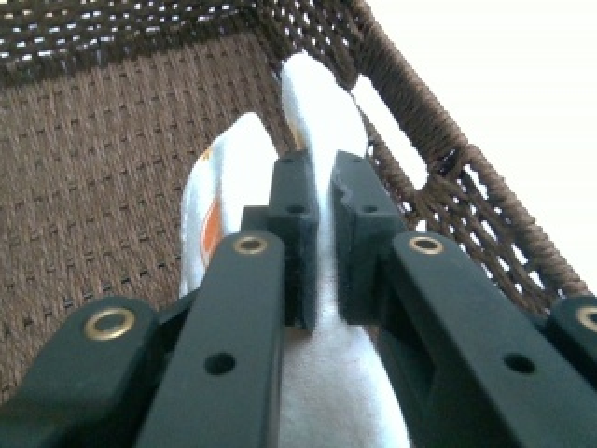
The woven basket floor at (60, 187) lies at roughly 25.5 cm from the camera.
The cloth at (312, 103) sits 12.9 cm from the camera.
The camera's distance to the point at (521, 402) comes out to 4.8 cm.
The range from the camera to the point at (64, 30) is 28.0 cm.
Of the point at (334, 350) and the point at (120, 279), the one farther from the camera is the point at (120, 279).
Of the point at (165, 135) and the point at (318, 189), the lower depth value goes to the point at (318, 189).
